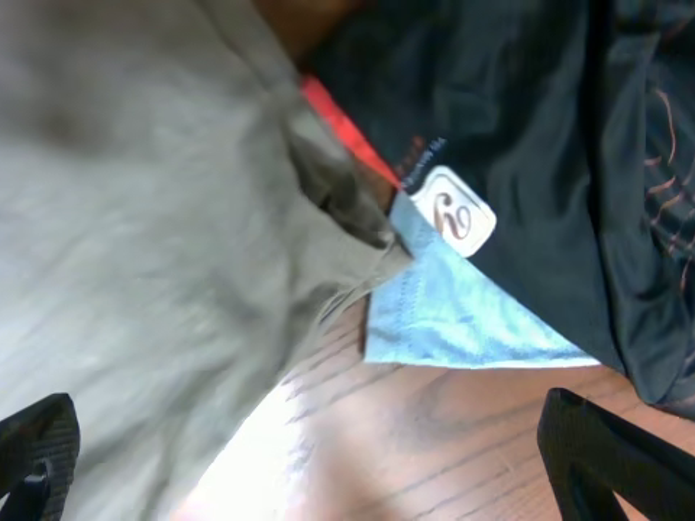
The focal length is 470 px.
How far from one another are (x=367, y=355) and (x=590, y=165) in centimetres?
12.0

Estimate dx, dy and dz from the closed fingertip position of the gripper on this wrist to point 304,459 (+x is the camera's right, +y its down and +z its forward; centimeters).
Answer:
(-1.1, 6.0, 12.7)

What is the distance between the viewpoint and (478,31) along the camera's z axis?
0.176 metres

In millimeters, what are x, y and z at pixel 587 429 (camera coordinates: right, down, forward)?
(40, 29, 83)

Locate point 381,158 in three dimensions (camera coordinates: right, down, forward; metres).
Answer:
(0.013, -0.039, 0.182)

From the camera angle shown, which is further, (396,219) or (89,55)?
(396,219)

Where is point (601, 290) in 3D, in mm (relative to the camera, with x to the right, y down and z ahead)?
(113, 13, 220)

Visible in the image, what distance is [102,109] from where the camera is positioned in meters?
0.155

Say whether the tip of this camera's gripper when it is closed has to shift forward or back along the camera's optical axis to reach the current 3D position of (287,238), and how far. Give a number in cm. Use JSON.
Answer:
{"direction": "forward", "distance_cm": 9.4}

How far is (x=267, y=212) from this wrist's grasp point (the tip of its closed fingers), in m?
0.106

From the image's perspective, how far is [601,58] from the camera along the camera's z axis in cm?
18.0

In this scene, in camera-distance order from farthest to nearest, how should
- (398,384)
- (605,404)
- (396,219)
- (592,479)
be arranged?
(605,404) > (398,384) > (396,219) > (592,479)

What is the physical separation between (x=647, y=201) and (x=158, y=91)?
0.203 m

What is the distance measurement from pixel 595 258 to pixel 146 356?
0.194 m

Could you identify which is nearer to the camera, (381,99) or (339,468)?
(381,99)

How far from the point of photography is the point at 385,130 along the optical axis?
178mm

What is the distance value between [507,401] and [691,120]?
0.148 metres

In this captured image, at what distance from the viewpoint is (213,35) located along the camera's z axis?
159 mm

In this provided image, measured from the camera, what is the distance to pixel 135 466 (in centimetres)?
19.6

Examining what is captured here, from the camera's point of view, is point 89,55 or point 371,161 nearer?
point 89,55

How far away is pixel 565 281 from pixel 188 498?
19.6cm

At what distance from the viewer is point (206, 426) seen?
0.660 feet

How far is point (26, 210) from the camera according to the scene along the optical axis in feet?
0.513

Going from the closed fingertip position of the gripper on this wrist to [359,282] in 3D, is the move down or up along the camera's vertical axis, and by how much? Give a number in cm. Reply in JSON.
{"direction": "up", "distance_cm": 2.5}

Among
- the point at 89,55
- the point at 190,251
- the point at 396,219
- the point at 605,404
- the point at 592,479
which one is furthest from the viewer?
the point at 605,404

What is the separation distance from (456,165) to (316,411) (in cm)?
12.4

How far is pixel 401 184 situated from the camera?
0.610ft
